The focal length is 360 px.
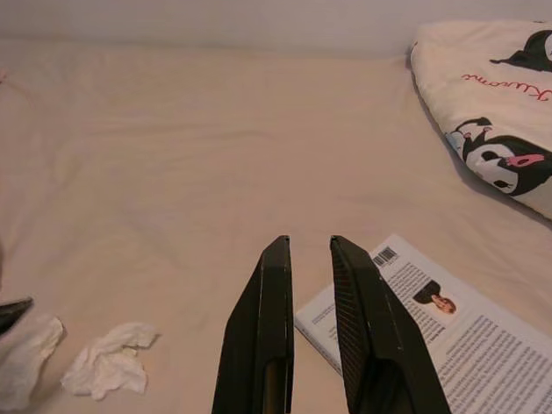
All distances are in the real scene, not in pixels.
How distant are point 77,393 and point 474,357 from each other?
31.5 centimetres

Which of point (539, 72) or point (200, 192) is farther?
point (539, 72)

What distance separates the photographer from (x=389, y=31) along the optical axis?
792 mm

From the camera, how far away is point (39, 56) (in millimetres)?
813

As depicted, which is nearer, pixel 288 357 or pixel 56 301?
pixel 288 357

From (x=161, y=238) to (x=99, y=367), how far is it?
0.496ft

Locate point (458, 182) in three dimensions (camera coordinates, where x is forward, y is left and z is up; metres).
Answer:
(0.483, -0.249, 0.034)

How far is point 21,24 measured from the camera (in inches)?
33.82

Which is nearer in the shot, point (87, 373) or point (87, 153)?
point (87, 373)

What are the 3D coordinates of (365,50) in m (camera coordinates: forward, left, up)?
(0.824, -0.208, 0.365)

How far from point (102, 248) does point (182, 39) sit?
637 mm

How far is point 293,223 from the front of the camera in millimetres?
425

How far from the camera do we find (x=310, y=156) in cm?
52.7

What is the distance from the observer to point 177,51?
0.841 metres

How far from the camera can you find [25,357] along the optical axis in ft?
0.993

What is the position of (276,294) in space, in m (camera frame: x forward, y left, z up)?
(0.076, 0.000, -0.018)

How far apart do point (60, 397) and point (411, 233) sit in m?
0.370

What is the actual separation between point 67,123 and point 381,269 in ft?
1.816

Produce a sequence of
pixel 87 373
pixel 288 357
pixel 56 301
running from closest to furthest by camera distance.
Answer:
pixel 288 357 < pixel 87 373 < pixel 56 301

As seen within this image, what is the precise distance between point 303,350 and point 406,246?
15.1 cm

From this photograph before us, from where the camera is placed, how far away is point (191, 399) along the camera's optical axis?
11.00 inches

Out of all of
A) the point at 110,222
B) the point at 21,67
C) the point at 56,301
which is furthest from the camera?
the point at 21,67

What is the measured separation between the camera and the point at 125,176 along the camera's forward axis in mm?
491
